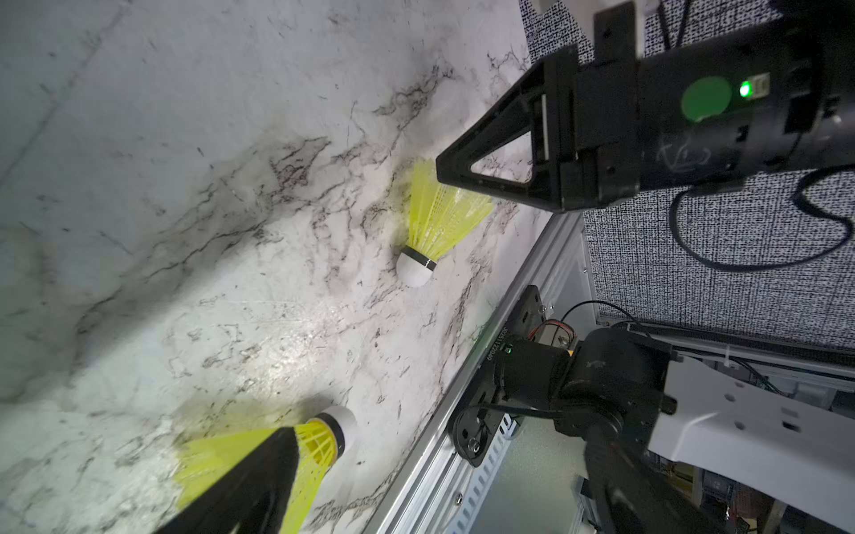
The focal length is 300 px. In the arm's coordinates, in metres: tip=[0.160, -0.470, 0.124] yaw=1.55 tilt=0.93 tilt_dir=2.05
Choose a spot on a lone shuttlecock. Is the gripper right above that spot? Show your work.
Lone shuttlecock: pixel (324, 438)
Where the gripper would land: (288, 360)
Offset right in the picture ≈ 0.005 m
Offset up in the picture ≈ -0.034 m
Picture right, in the arm's axes = (cos(yaw), sin(yaw)) = (cos(1.55), sin(1.55)) = (0.021, 1.000)
Picture up, in the arm's axes = (-sin(yaw), cos(yaw)) = (-1.000, 0.021)
Move = offset right × picture right + offset up × picture up = 0.005 × (0.021, 1.000) + (-0.034) × (-1.000, 0.021) = (0.034, 0.004) m
New position = tip + move = (0.160, -0.470) + (0.034, 0.004) = (0.194, -0.466) m
Length of the move = √(0.034² + 0.004²) = 0.034 m
Lined up (within 0.02 m)? 0.034 ≥ 0.02, so no
